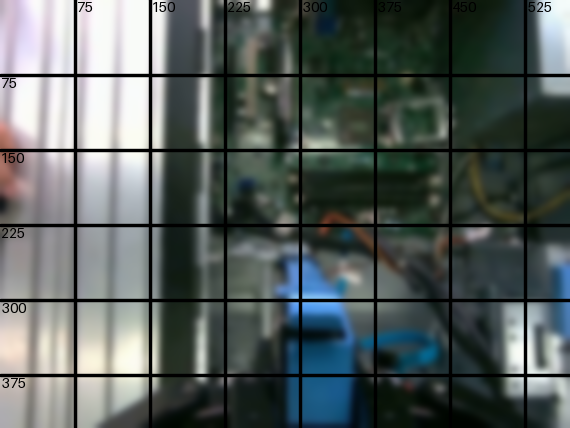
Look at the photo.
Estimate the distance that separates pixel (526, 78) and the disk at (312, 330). 26.6 centimetres.
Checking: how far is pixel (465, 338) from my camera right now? 26.4 centimetres.
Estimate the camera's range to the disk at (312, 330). 11.7 centimetres.
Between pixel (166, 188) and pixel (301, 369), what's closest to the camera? Pixel (301, 369).
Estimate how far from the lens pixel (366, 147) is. 38.3 centimetres.
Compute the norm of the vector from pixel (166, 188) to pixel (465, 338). 23.9 centimetres.
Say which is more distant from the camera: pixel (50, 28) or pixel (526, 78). Pixel (50, 28).
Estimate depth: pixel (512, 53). 27.6 centimetres.
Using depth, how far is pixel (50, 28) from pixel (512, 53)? 47.0 centimetres.
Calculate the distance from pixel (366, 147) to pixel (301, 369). 31.0 centimetres.
